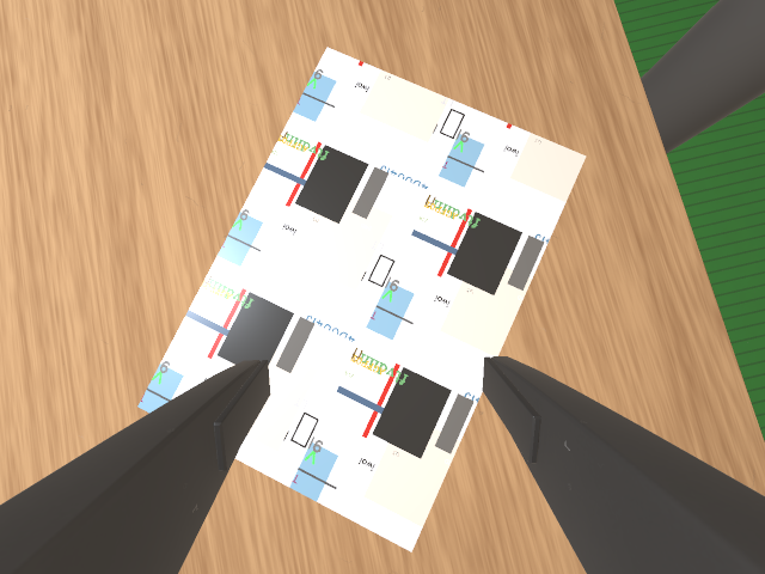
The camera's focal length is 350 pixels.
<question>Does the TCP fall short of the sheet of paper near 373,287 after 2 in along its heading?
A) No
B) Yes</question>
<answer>B</answer>
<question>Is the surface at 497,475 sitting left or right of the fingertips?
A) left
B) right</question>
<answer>B</answer>
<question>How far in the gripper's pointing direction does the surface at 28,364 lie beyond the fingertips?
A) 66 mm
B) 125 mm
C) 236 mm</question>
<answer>B</answer>
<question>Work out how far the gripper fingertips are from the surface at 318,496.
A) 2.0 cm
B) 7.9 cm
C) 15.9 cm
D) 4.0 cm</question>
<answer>C</answer>
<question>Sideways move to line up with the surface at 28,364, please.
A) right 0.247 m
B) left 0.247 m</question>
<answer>B</answer>
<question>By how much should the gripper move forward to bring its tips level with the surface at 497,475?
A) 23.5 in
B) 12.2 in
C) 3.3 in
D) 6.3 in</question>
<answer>C</answer>
